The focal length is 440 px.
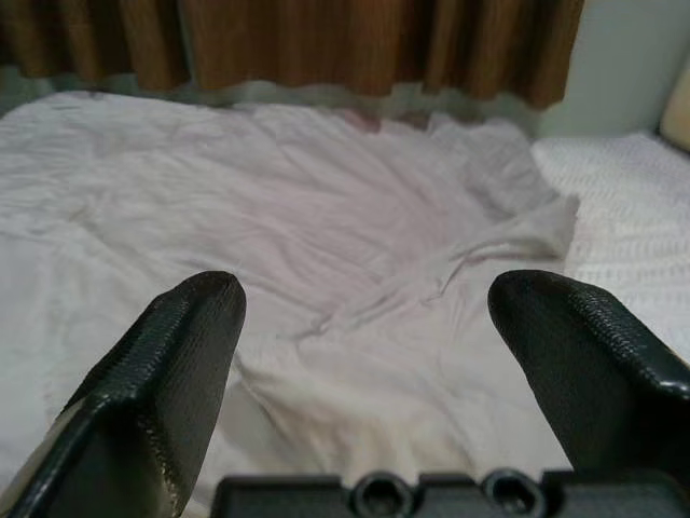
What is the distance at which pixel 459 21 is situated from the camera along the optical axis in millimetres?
1005

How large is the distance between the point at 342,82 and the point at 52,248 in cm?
74.6

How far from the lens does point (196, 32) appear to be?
974 millimetres

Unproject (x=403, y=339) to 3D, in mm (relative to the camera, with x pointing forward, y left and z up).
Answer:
(466, -62, -88)

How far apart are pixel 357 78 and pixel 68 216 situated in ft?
2.178

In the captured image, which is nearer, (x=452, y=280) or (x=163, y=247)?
(x=452, y=280)

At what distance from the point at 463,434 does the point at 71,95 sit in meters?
1.187

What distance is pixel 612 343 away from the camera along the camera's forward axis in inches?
2.65

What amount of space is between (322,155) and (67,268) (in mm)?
546

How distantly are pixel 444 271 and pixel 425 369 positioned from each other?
0.165m

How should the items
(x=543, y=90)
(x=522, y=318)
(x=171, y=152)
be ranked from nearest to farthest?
(x=522, y=318), (x=171, y=152), (x=543, y=90)

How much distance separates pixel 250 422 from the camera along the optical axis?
1.404ft

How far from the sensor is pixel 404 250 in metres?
0.677

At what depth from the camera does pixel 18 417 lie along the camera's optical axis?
1.345ft

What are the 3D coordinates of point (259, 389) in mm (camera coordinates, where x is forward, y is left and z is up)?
(392, 76, -118)

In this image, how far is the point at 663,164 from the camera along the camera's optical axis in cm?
105.9

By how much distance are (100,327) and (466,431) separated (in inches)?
16.15

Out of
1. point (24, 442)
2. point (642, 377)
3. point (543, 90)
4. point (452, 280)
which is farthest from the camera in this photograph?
point (543, 90)

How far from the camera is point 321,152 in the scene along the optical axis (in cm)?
96.5

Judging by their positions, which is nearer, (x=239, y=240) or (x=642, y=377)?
(x=642, y=377)

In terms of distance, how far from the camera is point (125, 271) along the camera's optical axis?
1.937 feet

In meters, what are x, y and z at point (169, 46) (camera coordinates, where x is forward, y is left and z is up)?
(1.031, 0.414, 0.496)

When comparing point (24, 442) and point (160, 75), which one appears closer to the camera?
point (24, 442)
